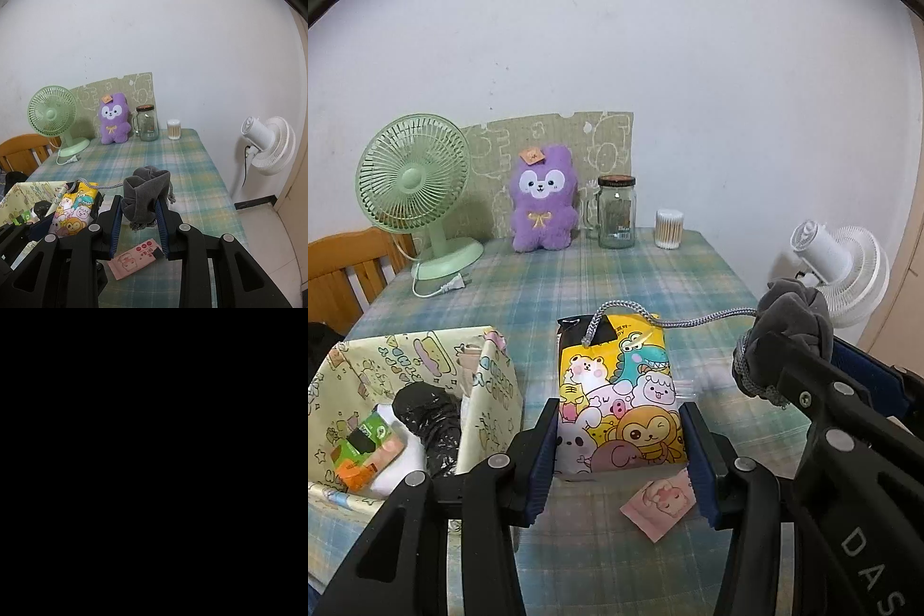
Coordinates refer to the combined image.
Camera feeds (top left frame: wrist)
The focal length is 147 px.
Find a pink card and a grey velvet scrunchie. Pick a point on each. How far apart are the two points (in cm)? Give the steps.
Pink card: pixel (135, 258), depth ≈ 20.4 cm
Grey velvet scrunchie: pixel (144, 189), depth ≈ 11.0 cm
Gap across the image ≈ 13.7 cm
Depth gap = 20.4 - 11.0 = 9.4 cm
Distance = √(gap across the image² + depth gap²) = √(13.7² + 9.4²) = 16.6 cm
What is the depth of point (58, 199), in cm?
22.7
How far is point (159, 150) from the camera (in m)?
0.512
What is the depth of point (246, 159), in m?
0.543
